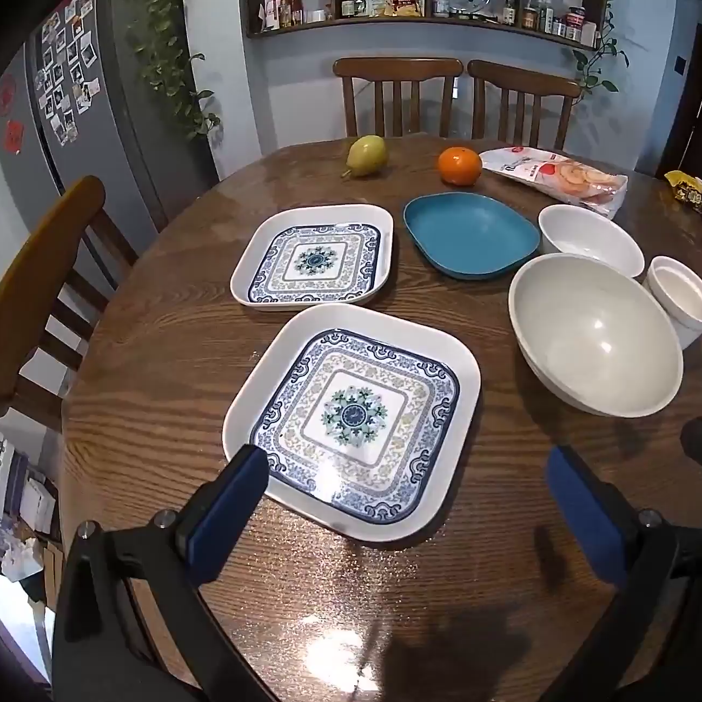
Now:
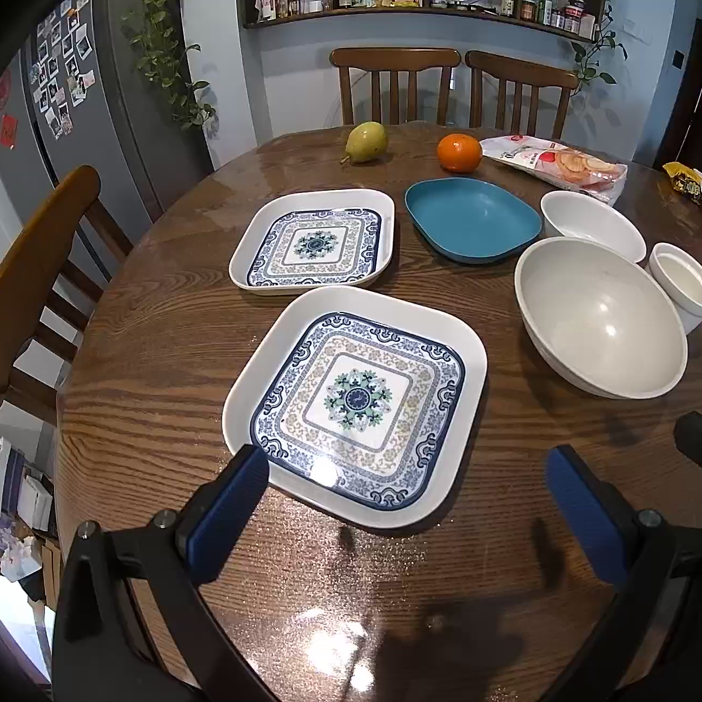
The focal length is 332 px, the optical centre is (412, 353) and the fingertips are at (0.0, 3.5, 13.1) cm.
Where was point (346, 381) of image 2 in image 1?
[343, 397]
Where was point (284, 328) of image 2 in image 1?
[283, 344]
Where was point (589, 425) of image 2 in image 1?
[583, 441]
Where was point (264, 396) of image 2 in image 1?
[264, 411]
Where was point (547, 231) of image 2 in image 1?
[544, 246]
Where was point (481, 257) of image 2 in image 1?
[478, 274]
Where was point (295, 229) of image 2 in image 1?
[295, 244]
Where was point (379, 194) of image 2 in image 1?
[378, 210]
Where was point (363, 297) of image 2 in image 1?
[360, 315]
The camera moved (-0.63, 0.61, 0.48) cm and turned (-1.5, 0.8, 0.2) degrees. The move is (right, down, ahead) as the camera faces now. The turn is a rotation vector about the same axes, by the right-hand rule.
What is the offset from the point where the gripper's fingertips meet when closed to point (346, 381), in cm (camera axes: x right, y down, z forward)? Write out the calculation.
Same point in image 1: (343, 397)
Lens distortion: small
Without the rotation = (343, 397) rotated by (1.5, -0.8, -0.2) degrees = (339, 389)
Disparity in y = 389 - 381 = 8 px, too small to triangulate
Estimated depth ≈ 21.6 cm
Right of the camera = (x - centre x) · depth / focal length = (346 - 412) · 21.6 / 332 = -4.3 cm
Down from the camera = (y - centre y) · depth / focal length = (381 - 353) · 21.6 / 332 = 1.8 cm
From the fingertips = (right, down, depth) - fingertips = (-4.3, 1.8, 21.6) - (0.0, 3.5, 13.1) = (-4.3, -1.7, 8.5) cm
Between the fingers? no
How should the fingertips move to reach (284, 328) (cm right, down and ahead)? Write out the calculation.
Same point in image 1: (283, 344)
Lens distortion: small
Without the rotation = (283, 344) rotated by (1.5, -0.8, -0.2) degrees = (277, 336)
Disparity in y = 336 - 328 = 8 px, too small to triangulate
Estimated depth ≈ 22.3 cm
Right of the camera ≈ -9.1 cm
Down from the camera ≈ -1.8 cm
From the fingertips = (right, down, depth) - fingertips = (-9.1, -1.8, 22.3) - (0.0, 3.5, 13.1) = (-9.1, -5.3, 9.2) cm
Between the fingers? no
